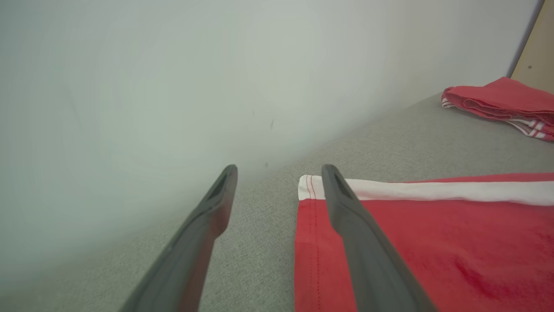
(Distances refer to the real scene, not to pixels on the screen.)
From the spot at x=208, y=201 to the spot at x=429, y=147 it is 369mm.
The spot at x=208, y=201 appears at a camera distance of 85mm.
Between the spot at x=279, y=149 and the spot at x=272, y=219, the nearer to the camera turns out to be the spot at x=272, y=219.
A straight line from the spot at x=419, y=89 to the spot at x=155, y=51 would be 715mm long.
